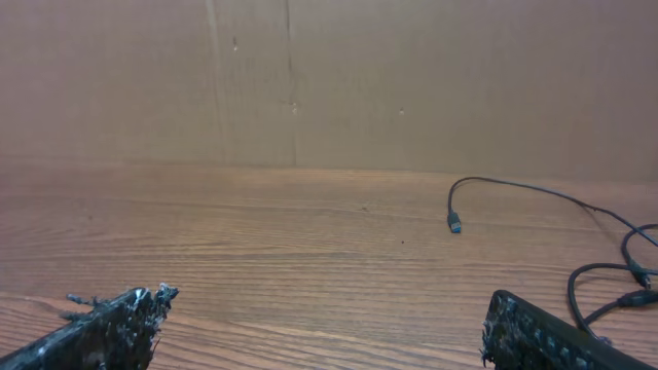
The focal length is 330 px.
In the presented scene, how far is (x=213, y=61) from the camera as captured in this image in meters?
0.602

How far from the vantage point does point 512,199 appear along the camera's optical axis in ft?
1.675

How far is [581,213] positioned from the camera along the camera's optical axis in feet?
1.545

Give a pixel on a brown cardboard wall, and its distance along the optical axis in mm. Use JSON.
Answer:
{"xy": [329, 83], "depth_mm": 583}

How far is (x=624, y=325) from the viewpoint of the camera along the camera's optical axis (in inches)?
11.78

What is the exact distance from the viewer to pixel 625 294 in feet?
1.085

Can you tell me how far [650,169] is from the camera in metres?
0.545

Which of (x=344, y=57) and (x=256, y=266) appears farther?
(x=344, y=57)

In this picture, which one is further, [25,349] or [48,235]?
[48,235]

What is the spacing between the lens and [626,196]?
50.9 centimetres

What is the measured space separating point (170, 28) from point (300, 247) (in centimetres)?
46.6

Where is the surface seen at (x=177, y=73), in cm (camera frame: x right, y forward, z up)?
(-27.9, 62.3, 20.6)

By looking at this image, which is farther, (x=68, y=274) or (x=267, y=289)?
(x=68, y=274)

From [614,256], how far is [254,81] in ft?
1.905

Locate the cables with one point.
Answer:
(607, 283)

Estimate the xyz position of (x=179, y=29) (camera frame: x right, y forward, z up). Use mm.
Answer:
(-261, 590, 274)

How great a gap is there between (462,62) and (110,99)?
66.9 cm

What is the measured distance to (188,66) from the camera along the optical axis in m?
0.614

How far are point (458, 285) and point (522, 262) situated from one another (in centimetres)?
9.1
